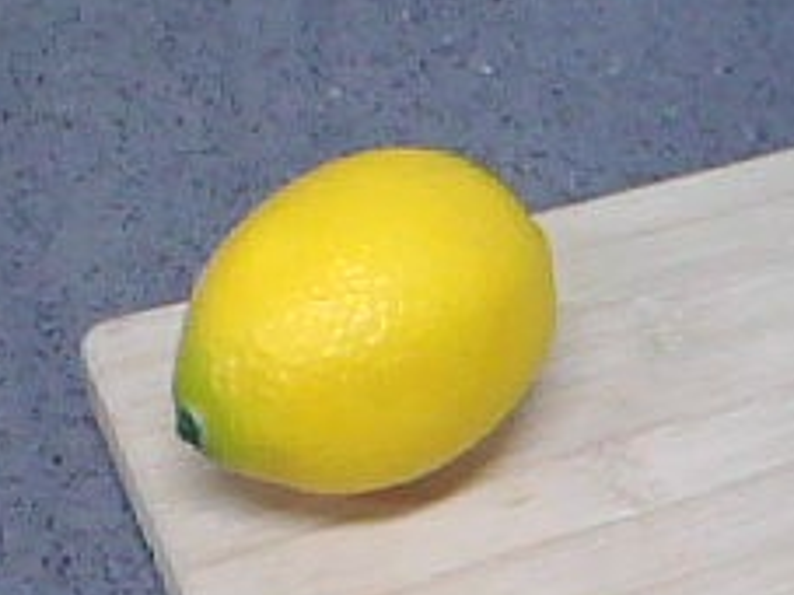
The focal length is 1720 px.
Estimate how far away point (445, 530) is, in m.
0.37
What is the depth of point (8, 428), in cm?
40.8
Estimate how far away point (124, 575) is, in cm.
37.9
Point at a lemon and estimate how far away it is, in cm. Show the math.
Location: (369, 320)
Edge pixels: (327, 492), (413, 149)
Size in the image = √((413 − 327)² + (492 − 149)²) = 354 px
Physical size ≈ 7.2 cm
Depth = focal length × physical size / size in the image = 1720 × 7.2 / 354 = 35.0 cm
